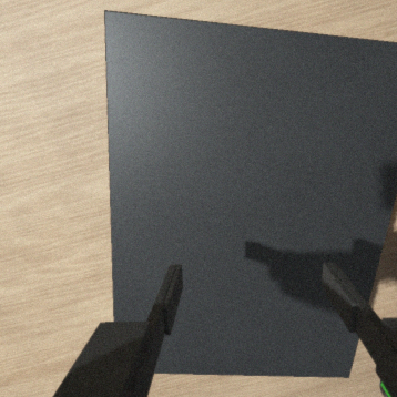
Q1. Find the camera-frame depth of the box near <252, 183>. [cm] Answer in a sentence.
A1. Along the camera's viewing axis, the box near <252, 183> is 16.6 centimetres out.

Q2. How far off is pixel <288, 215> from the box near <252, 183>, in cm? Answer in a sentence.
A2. distance from the box near <252, 183> to pixel <288, 215> is roughly 3.0 centimetres

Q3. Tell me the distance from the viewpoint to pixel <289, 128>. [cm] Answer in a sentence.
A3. From the viewpoint of this photo, pixel <289, 128> is 15.6 centimetres away.

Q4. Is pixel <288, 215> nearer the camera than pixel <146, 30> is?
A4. No

